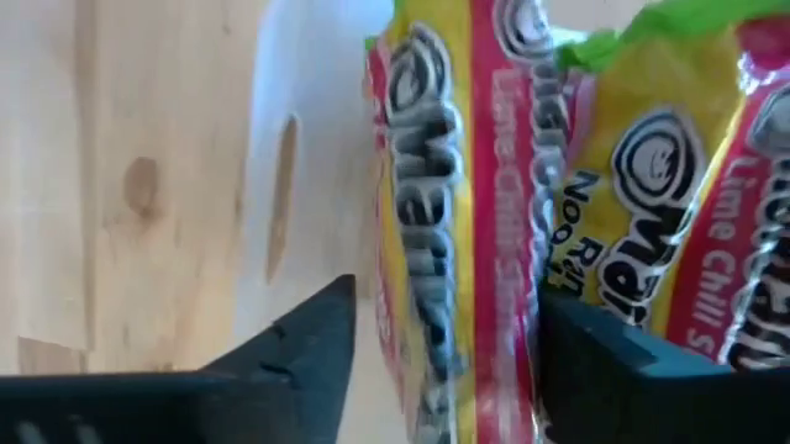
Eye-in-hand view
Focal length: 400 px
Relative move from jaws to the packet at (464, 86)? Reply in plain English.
About 0.001 meters right, 0.053 meters up and 0.019 meters back.
